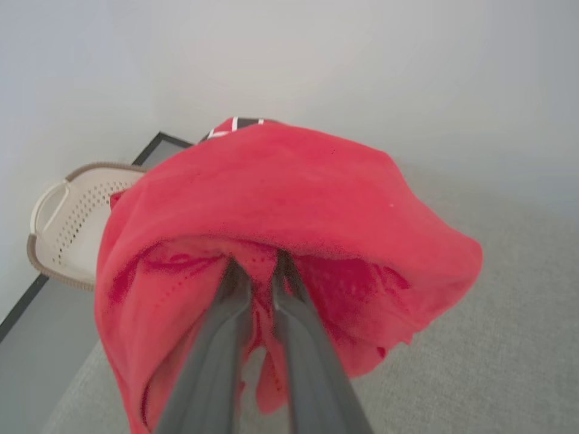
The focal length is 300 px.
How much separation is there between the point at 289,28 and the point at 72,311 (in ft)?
2.138

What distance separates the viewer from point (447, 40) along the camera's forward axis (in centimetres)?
33.7

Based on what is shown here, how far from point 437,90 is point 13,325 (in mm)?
814

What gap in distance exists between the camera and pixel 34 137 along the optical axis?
0.437 m

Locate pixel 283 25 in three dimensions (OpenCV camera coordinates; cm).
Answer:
(-0.9, -26.7, 40.2)

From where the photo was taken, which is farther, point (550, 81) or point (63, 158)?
point (63, 158)

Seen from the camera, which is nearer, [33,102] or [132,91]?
[33,102]

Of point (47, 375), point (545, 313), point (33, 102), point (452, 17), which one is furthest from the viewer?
point (47, 375)

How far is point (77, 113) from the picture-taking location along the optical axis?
0.489 metres

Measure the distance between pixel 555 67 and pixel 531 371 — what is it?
0.986 feet

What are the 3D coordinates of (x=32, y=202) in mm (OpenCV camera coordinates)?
(-455, -26, 482)

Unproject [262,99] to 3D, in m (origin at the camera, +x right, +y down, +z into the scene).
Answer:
(-0.050, -0.214, 0.533)

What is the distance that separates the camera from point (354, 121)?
486 mm

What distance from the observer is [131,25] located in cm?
50.8

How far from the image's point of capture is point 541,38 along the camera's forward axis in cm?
29.8

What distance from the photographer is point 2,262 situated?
472 mm

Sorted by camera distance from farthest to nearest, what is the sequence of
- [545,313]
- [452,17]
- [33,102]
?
1. [33,102]
2. [452,17]
3. [545,313]

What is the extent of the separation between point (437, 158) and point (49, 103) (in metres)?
0.621

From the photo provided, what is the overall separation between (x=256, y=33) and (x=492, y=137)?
36.2cm

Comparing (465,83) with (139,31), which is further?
(139,31)

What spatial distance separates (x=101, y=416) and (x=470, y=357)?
0.280m

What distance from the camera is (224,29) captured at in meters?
0.447

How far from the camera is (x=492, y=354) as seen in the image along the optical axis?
238 millimetres
